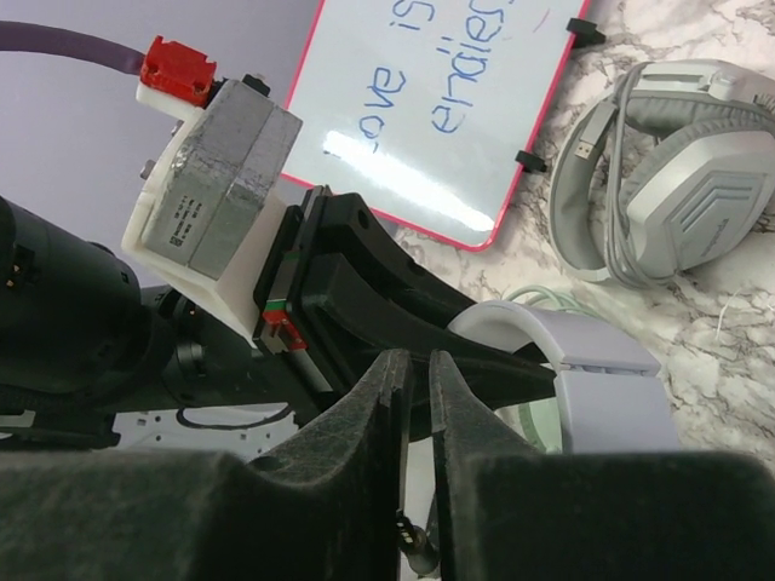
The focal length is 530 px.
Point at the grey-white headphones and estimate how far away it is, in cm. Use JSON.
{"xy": [689, 200], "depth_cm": 34.0}
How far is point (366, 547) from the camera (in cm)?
8.0
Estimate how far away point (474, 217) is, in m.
0.608
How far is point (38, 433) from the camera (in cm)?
23.1
